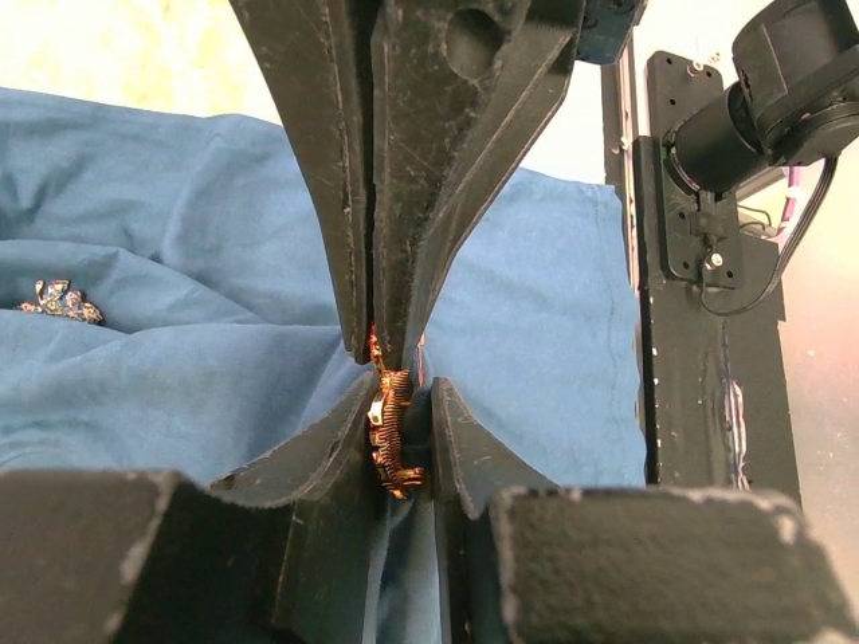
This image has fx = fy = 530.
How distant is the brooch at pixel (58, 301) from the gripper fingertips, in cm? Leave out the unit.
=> 19.5
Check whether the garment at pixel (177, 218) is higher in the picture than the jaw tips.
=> yes
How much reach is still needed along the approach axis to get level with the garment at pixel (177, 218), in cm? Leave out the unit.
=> 13.4
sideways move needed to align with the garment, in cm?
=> left by 12.6
